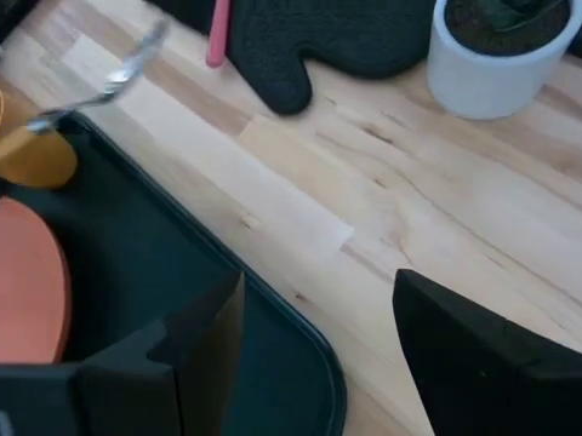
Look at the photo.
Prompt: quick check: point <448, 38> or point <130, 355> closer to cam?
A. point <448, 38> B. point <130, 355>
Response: B

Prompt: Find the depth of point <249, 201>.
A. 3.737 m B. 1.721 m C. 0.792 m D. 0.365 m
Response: D

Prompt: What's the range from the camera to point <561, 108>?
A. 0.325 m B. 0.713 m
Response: A

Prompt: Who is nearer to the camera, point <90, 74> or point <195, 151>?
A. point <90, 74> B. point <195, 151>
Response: B

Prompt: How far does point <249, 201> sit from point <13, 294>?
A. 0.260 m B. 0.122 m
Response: A

